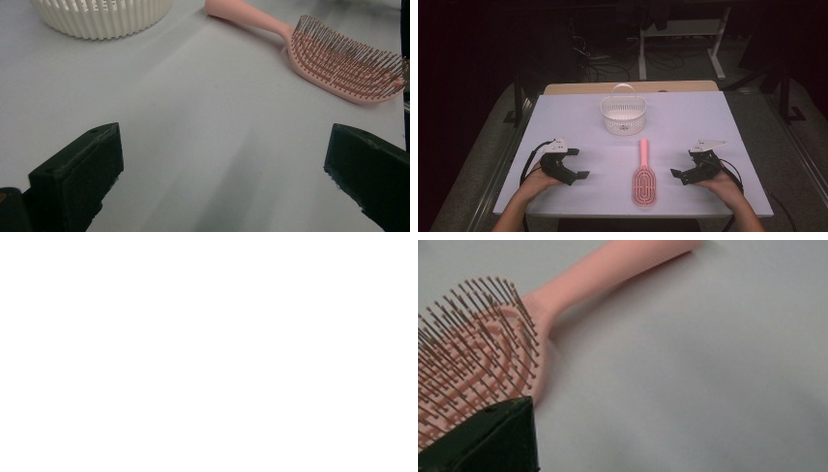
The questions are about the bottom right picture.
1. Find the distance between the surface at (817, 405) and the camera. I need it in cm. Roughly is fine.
14
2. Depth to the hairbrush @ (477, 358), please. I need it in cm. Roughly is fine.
18
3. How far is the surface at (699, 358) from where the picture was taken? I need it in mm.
162
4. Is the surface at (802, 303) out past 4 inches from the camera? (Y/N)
Y
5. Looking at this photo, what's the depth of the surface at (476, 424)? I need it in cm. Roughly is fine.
8
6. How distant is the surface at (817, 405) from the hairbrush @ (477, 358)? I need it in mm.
162
